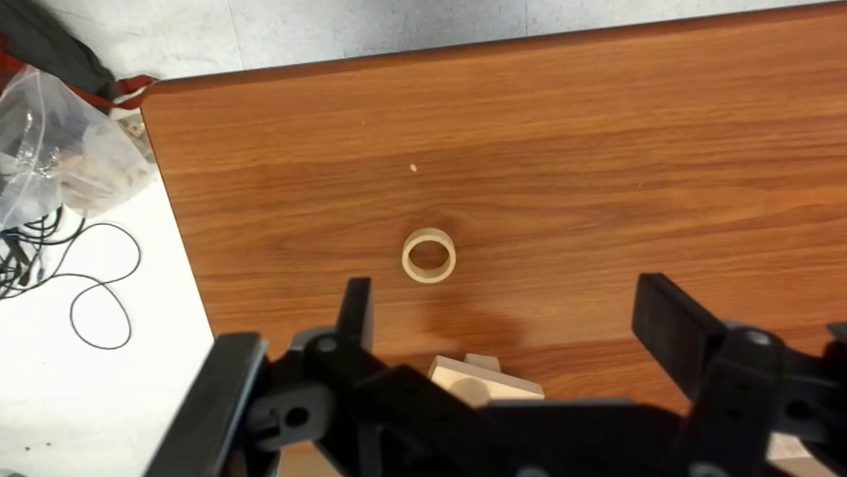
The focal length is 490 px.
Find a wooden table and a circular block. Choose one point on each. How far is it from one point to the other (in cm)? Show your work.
Wooden table: at (562, 165), depth ≈ 35.2 cm
Circular block: at (429, 276), depth ≈ 37.8 cm
Offset across the image ≈ 12.7 cm
Depth offset = 37.8 - 35.2 = 2.6 cm
Straight-line distance = √(offset across the image² + depth offset²) = √(12.7² + 2.6²) = 13.0 cm
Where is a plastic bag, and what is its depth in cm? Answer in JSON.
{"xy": [72, 158], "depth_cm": 84.4}
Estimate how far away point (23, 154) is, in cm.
77.9
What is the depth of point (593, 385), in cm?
42.9
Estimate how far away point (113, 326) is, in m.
1.28
